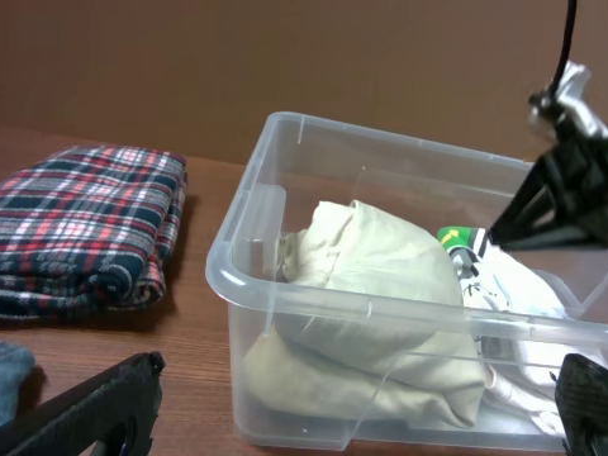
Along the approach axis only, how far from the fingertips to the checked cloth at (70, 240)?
189 mm.
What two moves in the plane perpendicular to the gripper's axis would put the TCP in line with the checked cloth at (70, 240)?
210 mm left and 64 mm down.
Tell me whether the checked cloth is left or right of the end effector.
Left.
